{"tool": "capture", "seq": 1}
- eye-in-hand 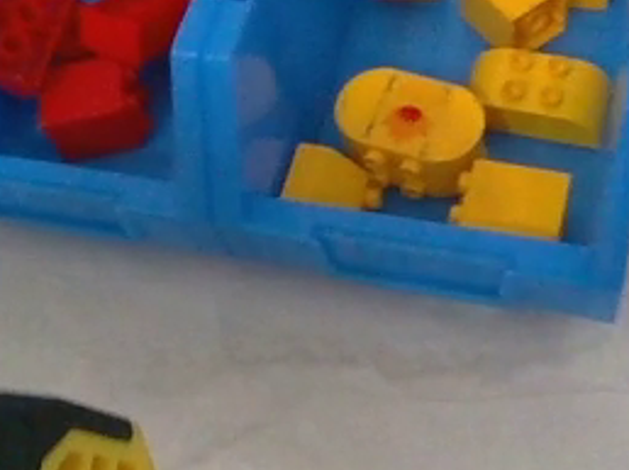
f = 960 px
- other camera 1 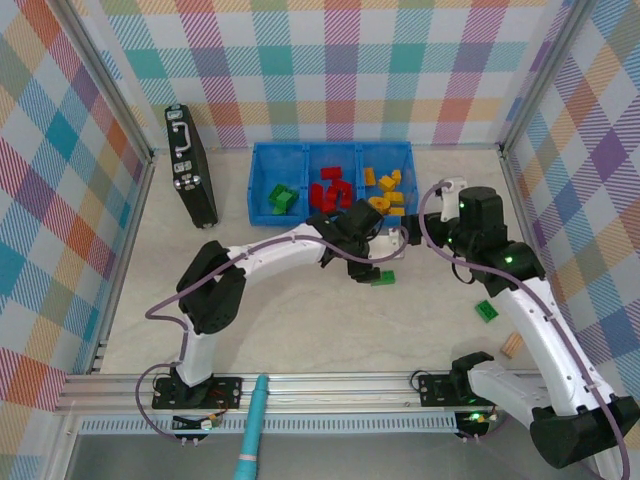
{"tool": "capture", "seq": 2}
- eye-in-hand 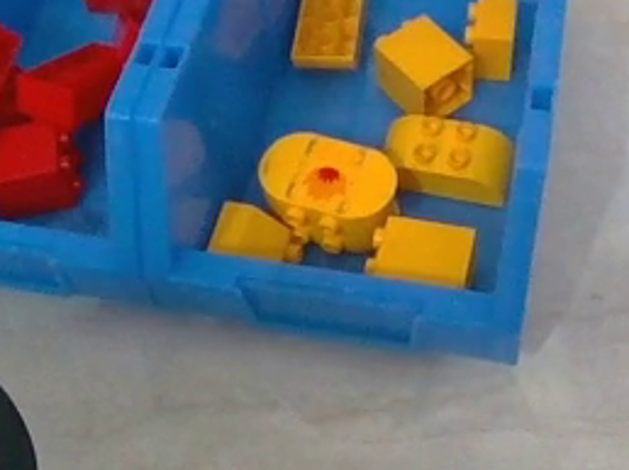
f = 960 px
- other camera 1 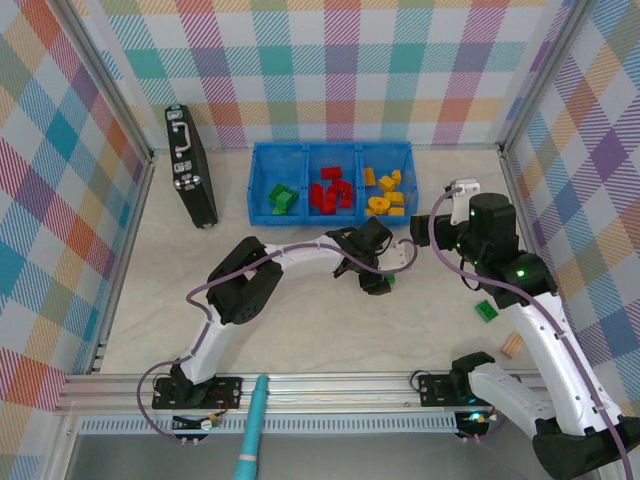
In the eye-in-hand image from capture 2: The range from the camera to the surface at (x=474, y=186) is 44 cm.
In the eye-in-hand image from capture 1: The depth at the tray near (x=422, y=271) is 36 cm.
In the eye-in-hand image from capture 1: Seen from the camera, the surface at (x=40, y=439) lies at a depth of 22 cm.
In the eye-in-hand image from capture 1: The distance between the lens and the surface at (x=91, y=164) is 45 cm.
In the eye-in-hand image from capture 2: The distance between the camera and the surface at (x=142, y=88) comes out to 37 cm.
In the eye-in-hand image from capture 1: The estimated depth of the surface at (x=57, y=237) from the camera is 44 cm.
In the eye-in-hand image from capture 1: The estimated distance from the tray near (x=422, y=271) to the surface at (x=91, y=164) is 18 cm.
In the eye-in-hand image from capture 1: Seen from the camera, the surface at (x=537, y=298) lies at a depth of 35 cm.
